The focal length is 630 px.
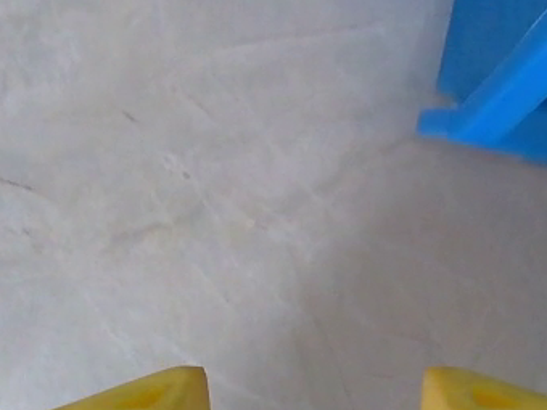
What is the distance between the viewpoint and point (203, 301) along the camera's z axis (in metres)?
0.23

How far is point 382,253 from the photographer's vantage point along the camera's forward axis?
0.24 m

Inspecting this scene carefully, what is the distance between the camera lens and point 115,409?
7.8 cm

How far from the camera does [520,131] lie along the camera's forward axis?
7.10 inches

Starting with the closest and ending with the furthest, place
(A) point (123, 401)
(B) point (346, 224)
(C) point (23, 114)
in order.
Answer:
(A) point (123, 401), (C) point (23, 114), (B) point (346, 224)

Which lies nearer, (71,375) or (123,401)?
(123,401)

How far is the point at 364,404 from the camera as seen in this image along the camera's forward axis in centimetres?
24.5

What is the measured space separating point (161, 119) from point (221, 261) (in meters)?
0.05

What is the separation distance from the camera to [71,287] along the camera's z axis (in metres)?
0.22

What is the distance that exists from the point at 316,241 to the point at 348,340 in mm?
40

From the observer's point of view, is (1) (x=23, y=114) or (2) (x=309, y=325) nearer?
(1) (x=23, y=114)

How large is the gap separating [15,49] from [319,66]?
10.2cm

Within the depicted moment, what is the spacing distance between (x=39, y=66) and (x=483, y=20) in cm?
14.6

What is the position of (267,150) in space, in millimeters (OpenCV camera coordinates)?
(-2, -20, 226)

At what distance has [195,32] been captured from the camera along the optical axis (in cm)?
21.6

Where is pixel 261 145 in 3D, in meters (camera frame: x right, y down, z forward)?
(-0.004, -0.021, 0.225)

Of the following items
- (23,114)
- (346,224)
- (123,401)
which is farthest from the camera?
(346,224)

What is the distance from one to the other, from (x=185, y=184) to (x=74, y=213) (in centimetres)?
3.8

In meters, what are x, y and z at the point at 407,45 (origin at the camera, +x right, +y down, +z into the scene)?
(0.050, -0.059, 0.228)

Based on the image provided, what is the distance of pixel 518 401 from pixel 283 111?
160mm

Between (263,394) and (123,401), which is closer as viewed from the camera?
(123,401)

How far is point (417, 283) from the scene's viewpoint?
24.2 centimetres

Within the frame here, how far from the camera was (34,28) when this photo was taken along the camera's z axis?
20.8 centimetres
